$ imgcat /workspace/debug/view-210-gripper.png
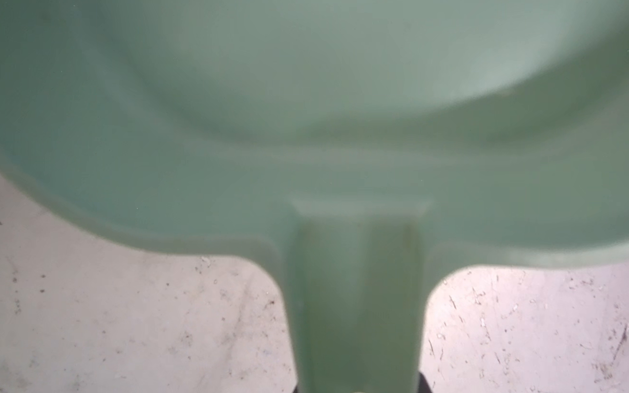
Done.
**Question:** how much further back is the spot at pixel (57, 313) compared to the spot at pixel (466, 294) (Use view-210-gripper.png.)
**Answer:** About 1.0 inches

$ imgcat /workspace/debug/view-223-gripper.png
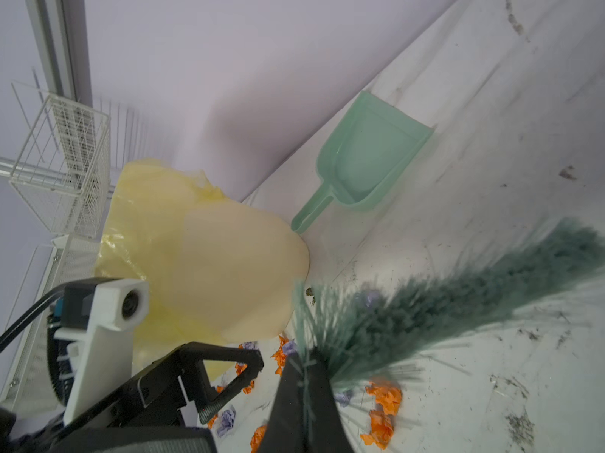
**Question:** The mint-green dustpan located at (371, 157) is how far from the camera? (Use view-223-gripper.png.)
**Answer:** About 13.4 inches

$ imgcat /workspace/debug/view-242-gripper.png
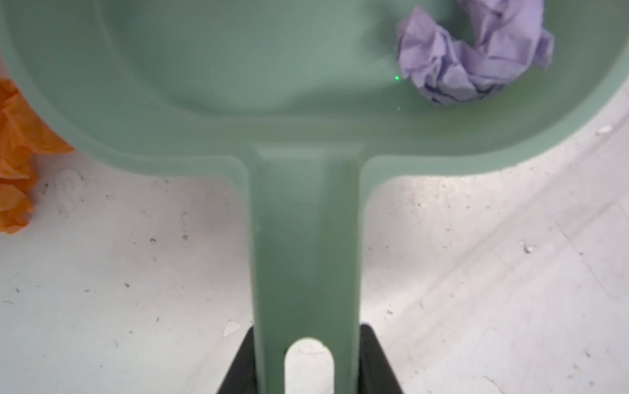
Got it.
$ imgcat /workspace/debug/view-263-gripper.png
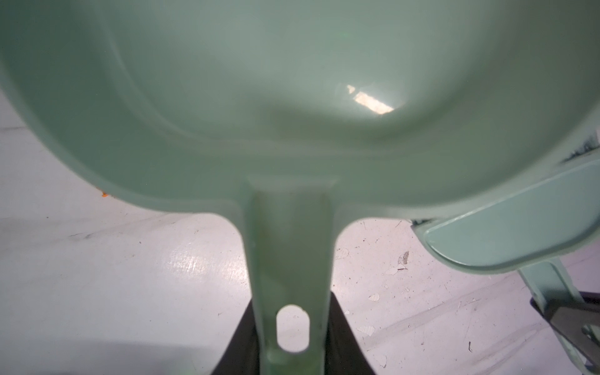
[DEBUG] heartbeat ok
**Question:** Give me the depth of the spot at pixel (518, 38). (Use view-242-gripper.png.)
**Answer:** About 2.6 inches

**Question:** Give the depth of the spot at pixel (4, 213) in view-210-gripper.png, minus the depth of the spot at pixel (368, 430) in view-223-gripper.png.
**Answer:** -4.1 inches

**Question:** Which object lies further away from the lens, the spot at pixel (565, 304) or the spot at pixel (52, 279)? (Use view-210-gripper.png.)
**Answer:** The spot at pixel (52, 279)

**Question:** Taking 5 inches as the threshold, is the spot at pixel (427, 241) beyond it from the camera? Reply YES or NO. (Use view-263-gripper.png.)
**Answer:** YES

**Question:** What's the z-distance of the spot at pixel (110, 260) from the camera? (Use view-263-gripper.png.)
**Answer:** About 8.3 inches

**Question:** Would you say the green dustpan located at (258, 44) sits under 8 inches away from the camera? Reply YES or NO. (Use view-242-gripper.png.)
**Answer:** YES

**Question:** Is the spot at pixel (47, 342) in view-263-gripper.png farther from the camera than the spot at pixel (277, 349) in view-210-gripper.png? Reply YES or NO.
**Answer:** YES

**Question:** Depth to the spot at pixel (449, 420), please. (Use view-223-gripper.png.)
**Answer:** About 8.4 inches

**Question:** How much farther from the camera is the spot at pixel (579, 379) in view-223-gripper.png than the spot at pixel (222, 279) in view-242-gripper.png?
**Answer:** 1.2 inches

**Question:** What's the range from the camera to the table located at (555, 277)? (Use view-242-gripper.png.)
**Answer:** About 4.6 inches

